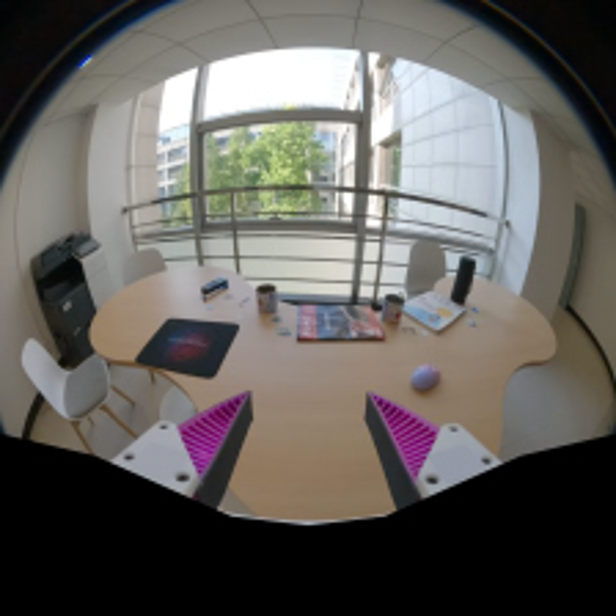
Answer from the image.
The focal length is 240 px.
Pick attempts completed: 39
Q: What is the distance between the camera and the wooden table at x=303, y=386?
A: 0.56 m.
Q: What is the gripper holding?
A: Nothing
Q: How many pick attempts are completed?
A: 39 pick attempts
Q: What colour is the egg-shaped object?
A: The egg-shaped object is light purple.
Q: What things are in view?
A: Table, chairs, mouse mat, magazines, cups, printer, window
